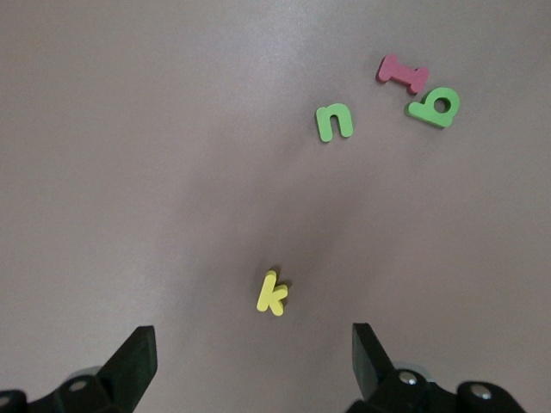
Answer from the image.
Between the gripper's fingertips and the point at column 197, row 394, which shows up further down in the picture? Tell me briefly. In the picture, the point at column 197, row 394 appears further down.
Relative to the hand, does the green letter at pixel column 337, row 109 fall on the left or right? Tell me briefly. It's right for the green letter at pixel column 337, row 109.
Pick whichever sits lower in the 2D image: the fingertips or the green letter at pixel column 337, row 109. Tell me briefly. The fingertips are lower in the 2D image.
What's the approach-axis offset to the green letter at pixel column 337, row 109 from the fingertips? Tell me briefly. 7.8 centimeters along the approach axis.
